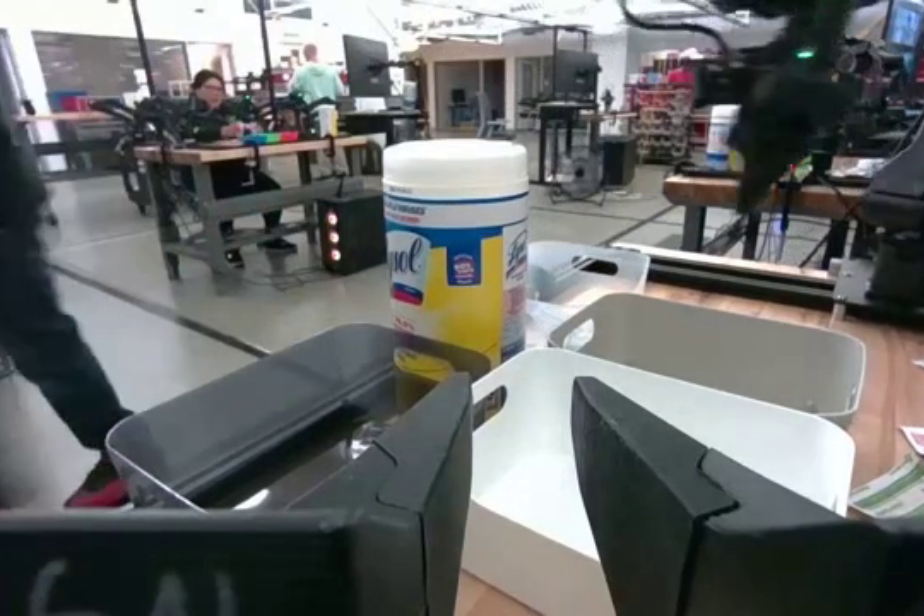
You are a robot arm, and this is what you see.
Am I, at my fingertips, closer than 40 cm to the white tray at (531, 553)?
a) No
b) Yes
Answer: b)
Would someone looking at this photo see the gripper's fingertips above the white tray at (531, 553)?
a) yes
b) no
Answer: a)
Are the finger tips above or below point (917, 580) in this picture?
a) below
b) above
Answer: b)
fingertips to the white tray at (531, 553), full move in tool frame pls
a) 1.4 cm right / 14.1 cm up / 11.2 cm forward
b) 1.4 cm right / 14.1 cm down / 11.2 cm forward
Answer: b)
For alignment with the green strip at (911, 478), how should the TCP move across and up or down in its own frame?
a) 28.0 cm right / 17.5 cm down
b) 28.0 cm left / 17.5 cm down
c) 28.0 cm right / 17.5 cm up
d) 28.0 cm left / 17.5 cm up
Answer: a)
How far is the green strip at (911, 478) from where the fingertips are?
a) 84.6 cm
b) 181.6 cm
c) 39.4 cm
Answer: c)
